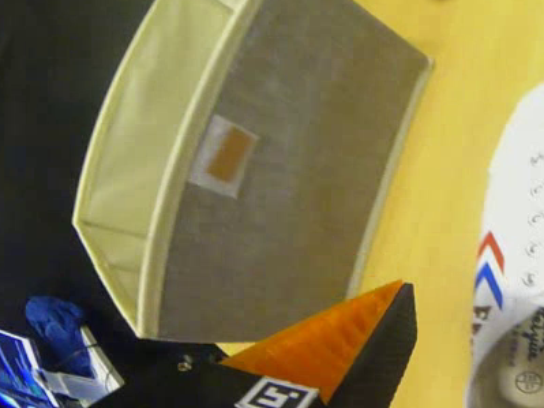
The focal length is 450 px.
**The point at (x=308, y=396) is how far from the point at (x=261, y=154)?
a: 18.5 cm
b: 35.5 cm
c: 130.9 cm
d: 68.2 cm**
a

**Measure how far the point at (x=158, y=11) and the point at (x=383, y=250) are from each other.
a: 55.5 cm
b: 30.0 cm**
b

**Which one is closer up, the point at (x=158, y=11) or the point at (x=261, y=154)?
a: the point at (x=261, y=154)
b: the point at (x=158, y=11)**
a

